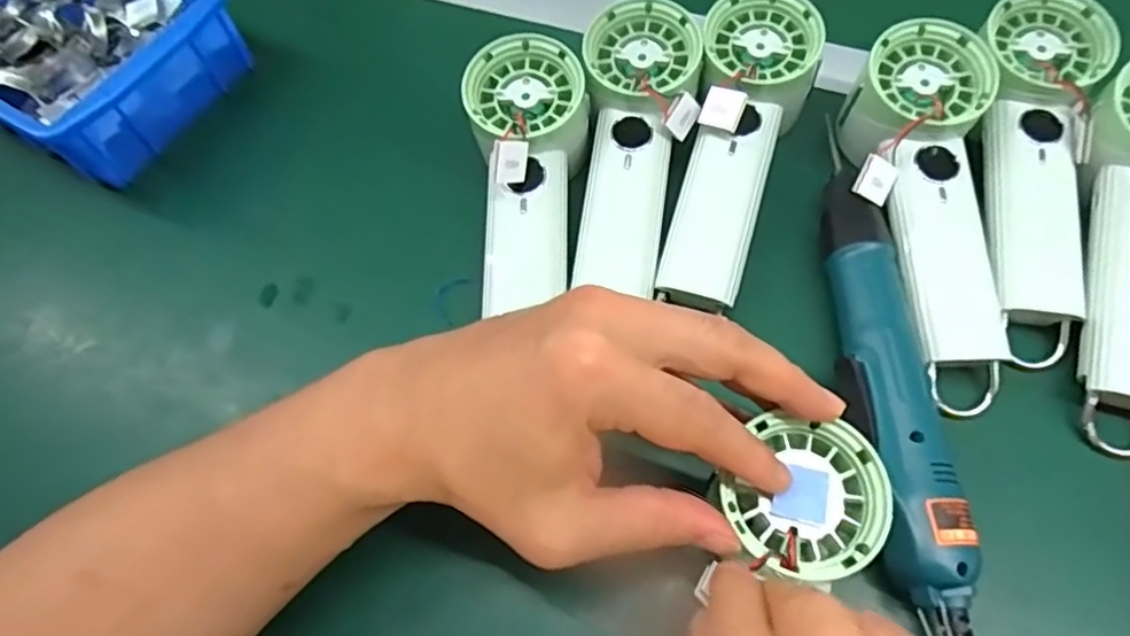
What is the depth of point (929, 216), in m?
0.328
